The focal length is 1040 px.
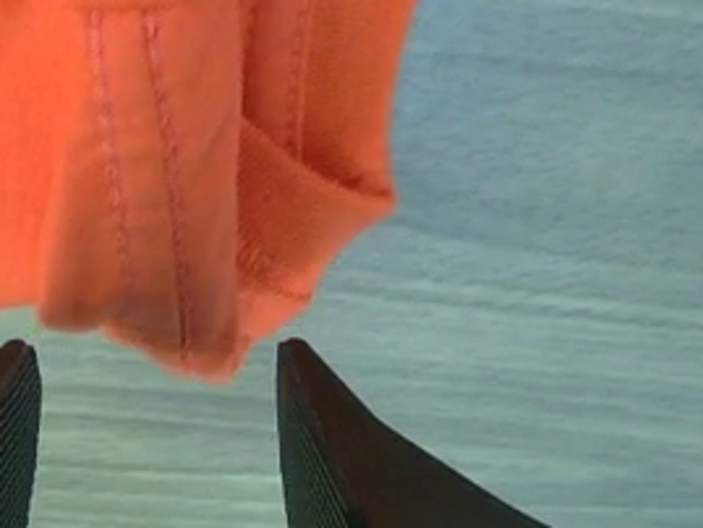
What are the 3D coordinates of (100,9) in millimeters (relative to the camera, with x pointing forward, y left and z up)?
(123, 31, 31)

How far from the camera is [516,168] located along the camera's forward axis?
18.2 centimetres

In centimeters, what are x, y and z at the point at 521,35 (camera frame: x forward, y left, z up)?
(16.8, -2.6, 3.6)

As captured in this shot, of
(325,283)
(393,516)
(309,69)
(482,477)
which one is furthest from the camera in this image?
(482,477)

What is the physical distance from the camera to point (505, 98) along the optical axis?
174mm

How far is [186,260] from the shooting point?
0.144 meters

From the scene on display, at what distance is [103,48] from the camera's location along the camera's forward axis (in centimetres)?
12.5

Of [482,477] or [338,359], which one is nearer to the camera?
[338,359]

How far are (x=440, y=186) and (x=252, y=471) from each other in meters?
0.073

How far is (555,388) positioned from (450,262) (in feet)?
0.129

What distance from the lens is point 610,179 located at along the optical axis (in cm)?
18.6

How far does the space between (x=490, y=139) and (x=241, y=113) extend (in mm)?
46

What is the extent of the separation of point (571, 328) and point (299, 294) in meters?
0.057

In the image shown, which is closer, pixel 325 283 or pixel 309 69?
pixel 309 69

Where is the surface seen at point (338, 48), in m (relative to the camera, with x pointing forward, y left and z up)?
(0.155, 0.002, 0.032)

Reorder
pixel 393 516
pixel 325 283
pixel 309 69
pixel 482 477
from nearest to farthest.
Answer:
pixel 393 516 < pixel 309 69 < pixel 325 283 < pixel 482 477

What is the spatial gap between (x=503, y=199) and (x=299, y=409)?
7.9 centimetres

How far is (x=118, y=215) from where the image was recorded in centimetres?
13.8

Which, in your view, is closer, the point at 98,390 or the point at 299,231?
the point at 299,231

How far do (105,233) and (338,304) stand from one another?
0.062 meters

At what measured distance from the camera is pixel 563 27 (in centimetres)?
16.9

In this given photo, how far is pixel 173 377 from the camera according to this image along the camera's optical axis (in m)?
0.196

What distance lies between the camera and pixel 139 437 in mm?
204
